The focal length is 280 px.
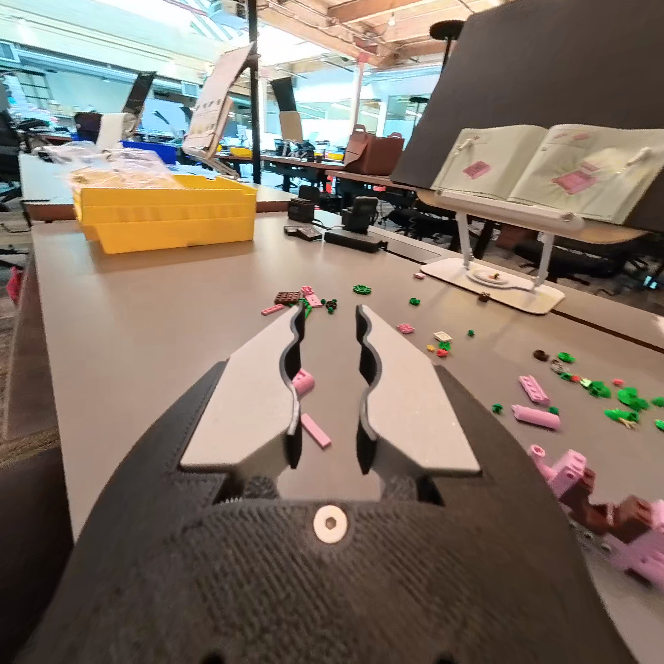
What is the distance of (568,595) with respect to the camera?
0.148ft

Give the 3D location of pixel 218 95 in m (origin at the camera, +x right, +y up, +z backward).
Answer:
(-0.454, 0.946, -1.116)

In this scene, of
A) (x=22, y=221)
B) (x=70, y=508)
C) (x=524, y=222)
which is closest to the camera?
(x=70, y=508)

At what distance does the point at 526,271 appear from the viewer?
10.081 feet

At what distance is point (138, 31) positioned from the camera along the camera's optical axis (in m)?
4.68

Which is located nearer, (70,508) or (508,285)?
(70,508)

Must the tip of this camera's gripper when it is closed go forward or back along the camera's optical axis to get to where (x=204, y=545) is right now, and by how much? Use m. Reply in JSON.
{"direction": "back", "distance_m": 0.106}

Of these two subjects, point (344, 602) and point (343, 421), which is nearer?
point (344, 602)

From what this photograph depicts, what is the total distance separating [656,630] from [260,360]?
0.756 ft

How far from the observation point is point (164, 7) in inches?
182.69

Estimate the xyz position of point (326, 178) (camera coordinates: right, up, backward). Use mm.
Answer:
(-45, 1389, -2524)

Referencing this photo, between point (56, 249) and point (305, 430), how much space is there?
0.55 m

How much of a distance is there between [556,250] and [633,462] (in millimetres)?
2081

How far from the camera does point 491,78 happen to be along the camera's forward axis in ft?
1.45

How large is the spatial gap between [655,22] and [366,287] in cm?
44.1

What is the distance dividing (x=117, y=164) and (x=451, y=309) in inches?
26.74

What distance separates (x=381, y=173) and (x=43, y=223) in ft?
7.72

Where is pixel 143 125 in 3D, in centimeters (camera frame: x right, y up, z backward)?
(-311.4, 341.7, -460.7)

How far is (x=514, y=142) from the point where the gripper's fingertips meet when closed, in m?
0.45

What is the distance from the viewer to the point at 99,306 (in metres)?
0.33

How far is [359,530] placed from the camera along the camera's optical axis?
0.161 ft

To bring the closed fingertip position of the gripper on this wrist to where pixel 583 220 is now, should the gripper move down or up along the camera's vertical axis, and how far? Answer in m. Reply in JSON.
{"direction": "up", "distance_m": 0.125}

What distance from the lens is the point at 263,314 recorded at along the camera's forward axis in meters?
0.35

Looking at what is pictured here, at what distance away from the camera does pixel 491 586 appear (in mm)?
43

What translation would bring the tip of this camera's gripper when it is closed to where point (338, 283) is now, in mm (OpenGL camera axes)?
(11, 67, -310)

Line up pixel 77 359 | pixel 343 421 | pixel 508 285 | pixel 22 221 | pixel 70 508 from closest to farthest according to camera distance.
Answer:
pixel 70 508
pixel 343 421
pixel 77 359
pixel 508 285
pixel 22 221

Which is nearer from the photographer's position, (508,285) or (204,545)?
(204,545)
